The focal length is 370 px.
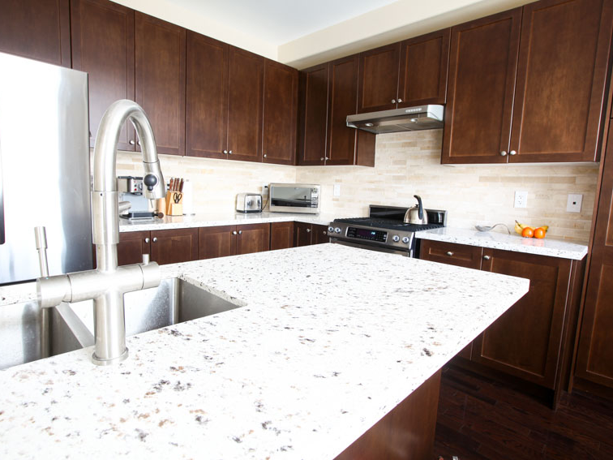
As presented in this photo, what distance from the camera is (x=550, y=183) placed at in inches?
101

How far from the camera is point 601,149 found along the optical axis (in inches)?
82.9

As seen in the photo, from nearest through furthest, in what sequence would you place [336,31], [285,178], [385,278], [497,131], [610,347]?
[385,278] < [610,347] < [497,131] < [336,31] < [285,178]

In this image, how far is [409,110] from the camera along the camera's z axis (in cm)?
273

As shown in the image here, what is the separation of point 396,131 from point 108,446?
3269 millimetres

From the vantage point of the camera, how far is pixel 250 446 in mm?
410

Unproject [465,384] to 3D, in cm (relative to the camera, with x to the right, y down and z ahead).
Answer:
(97, 94, 230)

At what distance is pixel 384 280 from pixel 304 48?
316 centimetres

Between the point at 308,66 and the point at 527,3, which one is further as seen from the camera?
the point at 308,66

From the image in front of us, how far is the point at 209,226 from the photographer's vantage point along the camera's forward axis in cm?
283

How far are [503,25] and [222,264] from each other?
2426 mm

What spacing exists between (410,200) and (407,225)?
1.79ft

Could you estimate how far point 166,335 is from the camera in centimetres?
69

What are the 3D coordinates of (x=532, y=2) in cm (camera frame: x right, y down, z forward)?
(141, -142, 237)

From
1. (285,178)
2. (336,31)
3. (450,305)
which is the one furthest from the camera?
(285,178)

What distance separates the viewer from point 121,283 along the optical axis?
558 millimetres

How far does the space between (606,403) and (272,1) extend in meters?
3.50

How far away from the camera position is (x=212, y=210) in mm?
3542

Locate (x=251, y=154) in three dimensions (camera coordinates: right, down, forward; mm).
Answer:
(-517, -709, 3474)

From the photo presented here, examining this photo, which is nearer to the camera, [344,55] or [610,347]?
[610,347]

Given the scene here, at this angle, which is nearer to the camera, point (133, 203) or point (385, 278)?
point (385, 278)

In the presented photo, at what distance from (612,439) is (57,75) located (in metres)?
3.31

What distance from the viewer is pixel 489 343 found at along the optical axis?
234 cm
